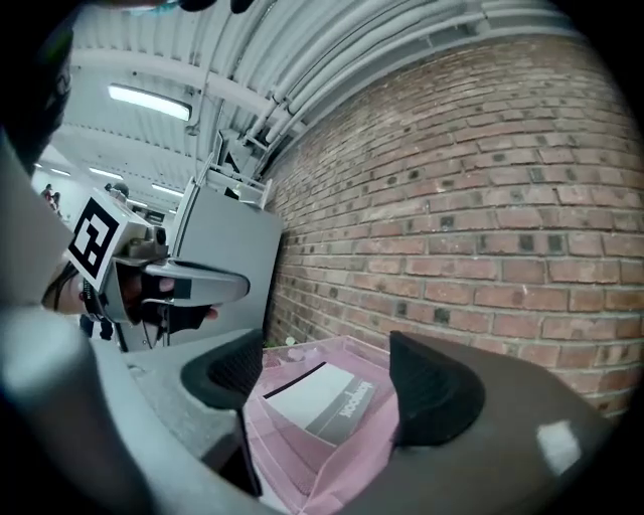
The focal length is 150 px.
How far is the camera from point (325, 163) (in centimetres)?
84.1

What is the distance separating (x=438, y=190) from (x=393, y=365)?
19.13 inches

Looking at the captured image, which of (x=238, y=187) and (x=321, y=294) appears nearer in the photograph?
(x=321, y=294)

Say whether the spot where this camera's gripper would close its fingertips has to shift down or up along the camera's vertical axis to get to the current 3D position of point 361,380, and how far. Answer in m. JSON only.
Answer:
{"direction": "down", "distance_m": 0.224}

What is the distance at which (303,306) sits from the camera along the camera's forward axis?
0.701 m

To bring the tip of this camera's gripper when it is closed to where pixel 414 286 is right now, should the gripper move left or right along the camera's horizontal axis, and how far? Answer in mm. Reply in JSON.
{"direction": "right", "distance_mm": 255}

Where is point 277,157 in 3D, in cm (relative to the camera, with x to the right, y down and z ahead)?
(-60.7, -138.9, 182.4)

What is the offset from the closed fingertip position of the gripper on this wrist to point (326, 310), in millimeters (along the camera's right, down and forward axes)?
(27, 152, 482)

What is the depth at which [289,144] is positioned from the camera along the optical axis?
1.572m

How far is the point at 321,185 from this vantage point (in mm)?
815

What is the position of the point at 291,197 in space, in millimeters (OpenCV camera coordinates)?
(-228, -461, 1093)

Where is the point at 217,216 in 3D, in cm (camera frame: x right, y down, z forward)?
(-50.7, -20.6, 65.0)

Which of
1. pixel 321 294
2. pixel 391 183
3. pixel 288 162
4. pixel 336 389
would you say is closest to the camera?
pixel 336 389

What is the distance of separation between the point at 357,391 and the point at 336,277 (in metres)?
0.394

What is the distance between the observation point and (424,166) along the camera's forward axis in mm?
397

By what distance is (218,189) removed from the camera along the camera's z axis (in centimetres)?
126.4

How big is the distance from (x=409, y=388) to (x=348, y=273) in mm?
493

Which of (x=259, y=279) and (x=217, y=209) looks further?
(x=259, y=279)

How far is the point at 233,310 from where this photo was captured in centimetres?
72.1

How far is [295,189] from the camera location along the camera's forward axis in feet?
3.502

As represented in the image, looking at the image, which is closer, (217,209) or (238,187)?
(217,209)

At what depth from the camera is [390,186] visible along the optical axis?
0.481 meters

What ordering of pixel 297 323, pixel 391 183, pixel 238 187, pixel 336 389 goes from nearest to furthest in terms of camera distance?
pixel 336 389, pixel 391 183, pixel 297 323, pixel 238 187

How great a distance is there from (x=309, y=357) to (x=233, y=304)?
560 mm

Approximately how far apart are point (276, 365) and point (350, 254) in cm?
42.2

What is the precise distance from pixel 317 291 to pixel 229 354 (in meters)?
0.605

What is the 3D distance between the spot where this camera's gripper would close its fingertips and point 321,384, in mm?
253
